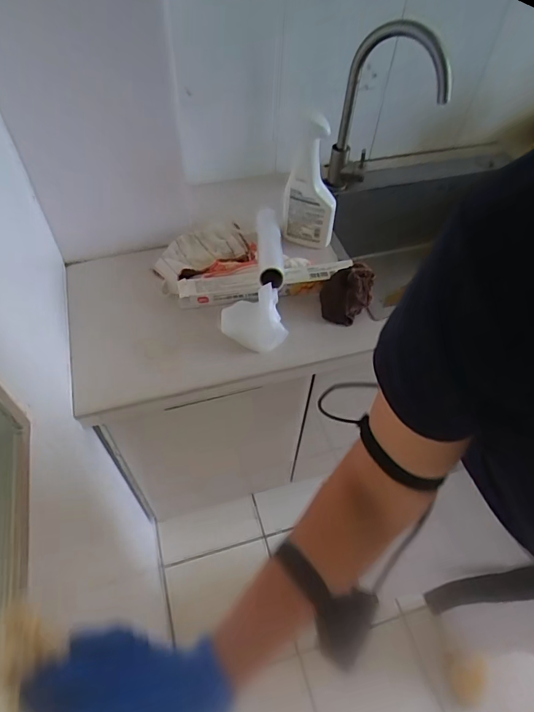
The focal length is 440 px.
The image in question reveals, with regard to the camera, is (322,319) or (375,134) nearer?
(322,319)

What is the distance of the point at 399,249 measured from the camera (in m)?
1.211

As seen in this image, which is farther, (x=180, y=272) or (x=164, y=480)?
(x=164, y=480)

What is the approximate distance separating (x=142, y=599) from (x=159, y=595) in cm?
5.1

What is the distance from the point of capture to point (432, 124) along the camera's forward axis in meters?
1.072

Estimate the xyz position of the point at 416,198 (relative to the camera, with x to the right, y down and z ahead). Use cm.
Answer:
(37.6, -39.6, 111.5)

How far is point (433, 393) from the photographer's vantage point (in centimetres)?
40.2

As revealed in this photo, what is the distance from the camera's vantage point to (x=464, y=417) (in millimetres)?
401

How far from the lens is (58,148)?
2.848ft

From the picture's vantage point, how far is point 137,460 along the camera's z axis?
4.135ft

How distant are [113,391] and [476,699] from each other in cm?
135.9

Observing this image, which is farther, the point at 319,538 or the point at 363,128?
the point at 363,128

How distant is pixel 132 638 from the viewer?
1.211 feet

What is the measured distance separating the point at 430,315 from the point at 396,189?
2.697ft

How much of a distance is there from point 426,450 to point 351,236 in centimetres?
86.9

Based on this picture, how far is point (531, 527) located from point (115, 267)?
81.9 cm

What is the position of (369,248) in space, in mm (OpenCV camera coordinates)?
(274, -289, 1191)

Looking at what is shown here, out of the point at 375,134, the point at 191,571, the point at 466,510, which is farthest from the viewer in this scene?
the point at 191,571

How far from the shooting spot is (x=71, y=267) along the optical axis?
0.885 metres

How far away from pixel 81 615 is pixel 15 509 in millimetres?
978

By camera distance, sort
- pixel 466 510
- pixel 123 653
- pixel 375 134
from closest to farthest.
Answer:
pixel 123 653 < pixel 466 510 < pixel 375 134

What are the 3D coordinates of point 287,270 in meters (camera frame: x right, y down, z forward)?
(0.038, -0.159, 0.822)

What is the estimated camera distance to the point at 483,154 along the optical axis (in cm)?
115.0
